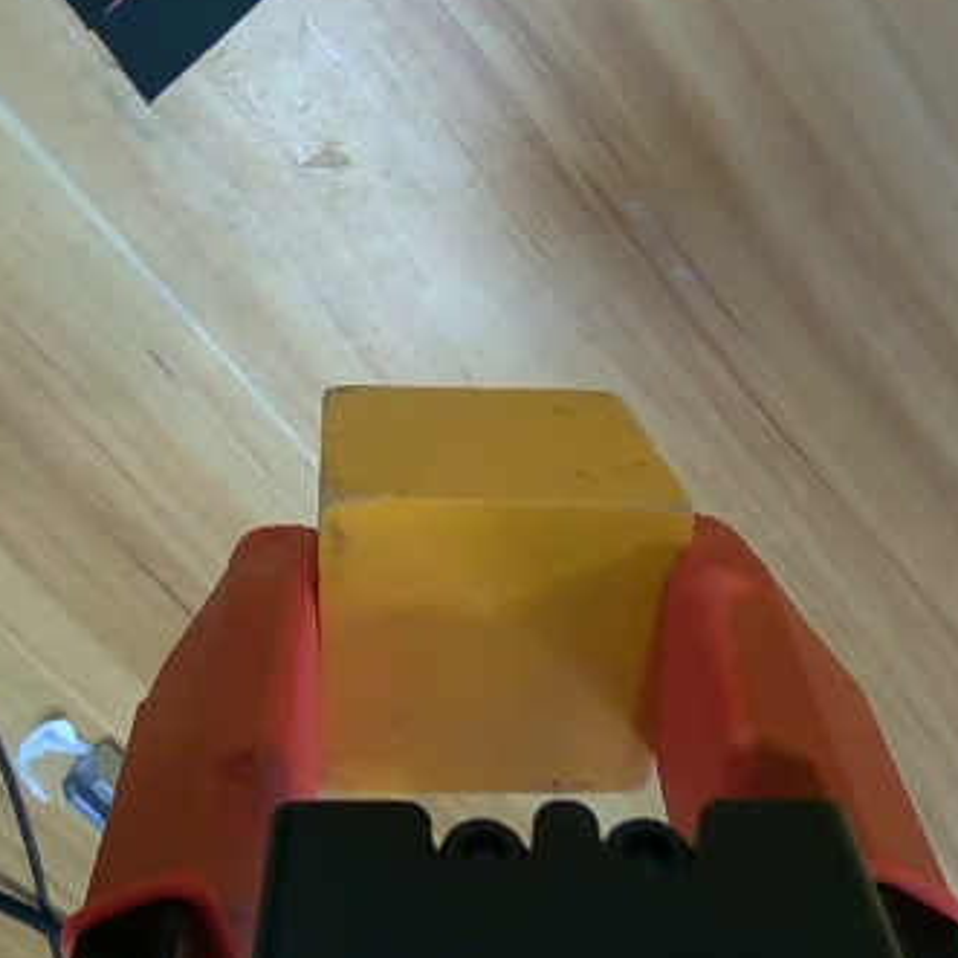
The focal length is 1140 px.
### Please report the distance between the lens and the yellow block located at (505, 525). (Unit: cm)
12.5cm

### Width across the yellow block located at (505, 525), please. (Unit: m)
0.039m

